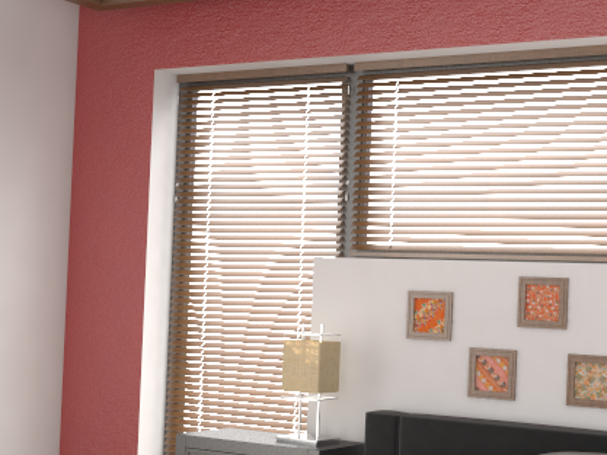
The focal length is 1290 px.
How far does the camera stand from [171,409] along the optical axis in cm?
631

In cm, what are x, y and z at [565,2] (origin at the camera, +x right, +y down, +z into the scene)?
(105, -90, 524)

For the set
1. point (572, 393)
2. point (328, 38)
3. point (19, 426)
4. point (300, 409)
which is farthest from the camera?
point (19, 426)

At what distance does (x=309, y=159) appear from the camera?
6.09m

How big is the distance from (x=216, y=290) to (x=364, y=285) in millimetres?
990

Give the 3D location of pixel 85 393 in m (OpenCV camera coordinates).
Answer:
(-1.09, 0.83, 6.39)

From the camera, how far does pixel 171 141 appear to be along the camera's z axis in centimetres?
641

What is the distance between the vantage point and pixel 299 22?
5880 millimetres

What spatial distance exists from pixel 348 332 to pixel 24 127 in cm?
194

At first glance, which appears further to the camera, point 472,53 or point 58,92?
point 58,92

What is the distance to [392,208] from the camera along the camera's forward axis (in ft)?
19.2

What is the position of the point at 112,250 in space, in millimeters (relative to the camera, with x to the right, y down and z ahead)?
(-943, 116, 6351)

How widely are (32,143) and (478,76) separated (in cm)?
219

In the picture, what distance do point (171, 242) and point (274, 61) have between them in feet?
3.56

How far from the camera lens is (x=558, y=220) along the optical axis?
17.8 feet

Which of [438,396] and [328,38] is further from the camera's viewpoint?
[328,38]

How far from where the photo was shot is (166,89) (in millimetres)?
6377

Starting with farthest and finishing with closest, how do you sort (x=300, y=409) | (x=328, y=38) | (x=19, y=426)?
1. (x=19, y=426)
2. (x=328, y=38)
3. (x=300, y=409)

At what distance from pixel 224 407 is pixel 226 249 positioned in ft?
2.53

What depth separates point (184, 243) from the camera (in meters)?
6.36

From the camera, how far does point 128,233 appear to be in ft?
20.7

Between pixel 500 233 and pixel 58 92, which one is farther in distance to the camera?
pixel 58 92

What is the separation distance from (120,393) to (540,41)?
2.62 metres
